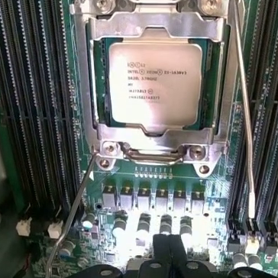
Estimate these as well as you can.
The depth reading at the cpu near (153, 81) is 6 inches.
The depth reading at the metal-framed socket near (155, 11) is 5 inches.
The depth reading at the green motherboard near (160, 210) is 7 inches.
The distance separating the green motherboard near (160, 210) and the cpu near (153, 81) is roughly 3 inches.
